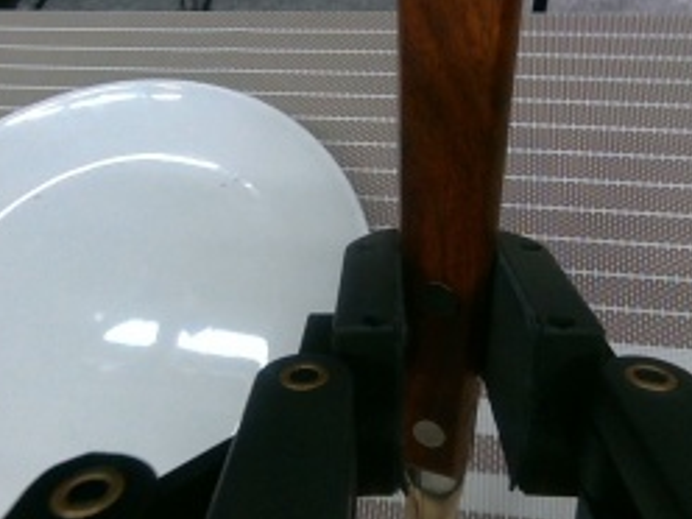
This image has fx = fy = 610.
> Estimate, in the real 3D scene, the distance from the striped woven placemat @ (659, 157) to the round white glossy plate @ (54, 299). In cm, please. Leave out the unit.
23.0
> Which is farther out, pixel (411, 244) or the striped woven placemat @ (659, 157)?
striped woven placemat @ (659, 157)
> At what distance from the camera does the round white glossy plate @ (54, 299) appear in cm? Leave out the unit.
22.6
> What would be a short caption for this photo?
Gripper holding a wooden handle beside a plate
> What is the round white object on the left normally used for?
Serving or holding food
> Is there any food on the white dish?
No, the visible part of the dish is empty.
